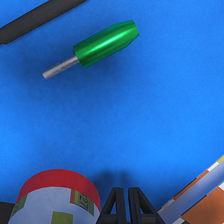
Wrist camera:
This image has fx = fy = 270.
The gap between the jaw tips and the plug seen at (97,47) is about 6 centimeters.
